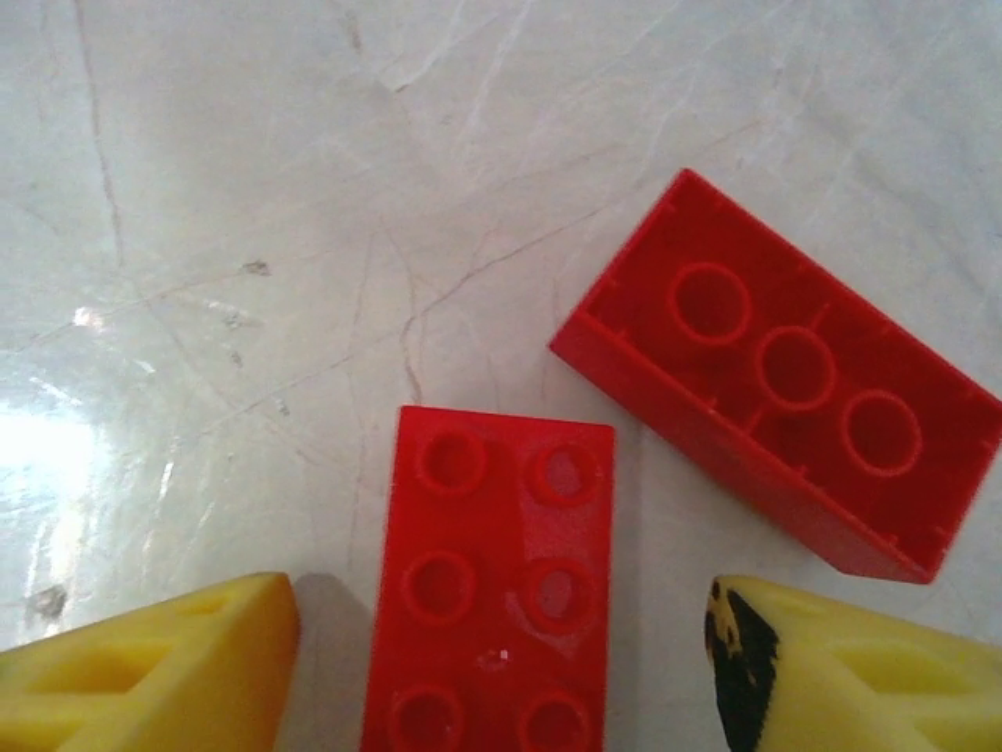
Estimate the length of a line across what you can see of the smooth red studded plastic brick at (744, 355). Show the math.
Physical size ≈ 6.3 cm
Endpoints: (615, 258), (962, 518)
Size in pixels = √((962 - 615)² + (518 - 258)²) = 434 px
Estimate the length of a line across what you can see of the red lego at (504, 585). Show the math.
Physical size ≈ 3.0 cm
Endpoints: (382, 578), (608, 592)
Size in pixels = √((608 - 382)² + (592 - 578)²) = 226 px
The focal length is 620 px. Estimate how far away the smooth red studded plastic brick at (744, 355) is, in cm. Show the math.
Distance from the camera = focal length · physical size / size in pixels = 620 · 6.3 / 434 = 9.0 cm
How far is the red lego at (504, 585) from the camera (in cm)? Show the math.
Distance from the camera = focal length · physical size / size in pixels = 620 · 3.0 / 226 = 8.2 cm
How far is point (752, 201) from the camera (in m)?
0.12
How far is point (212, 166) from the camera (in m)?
0.11
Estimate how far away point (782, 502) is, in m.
0.10
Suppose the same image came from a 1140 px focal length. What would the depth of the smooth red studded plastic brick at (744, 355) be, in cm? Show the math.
Distance from the camera = focal length · physical size / size in pixels = 1140 · 6.3 / 434 = 16.5 cm
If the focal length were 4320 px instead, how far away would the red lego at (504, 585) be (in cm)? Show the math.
Distance from the camera = focal length · physical size / size in pixels = 4320 · 3.0 / 226 = 57.3 cm
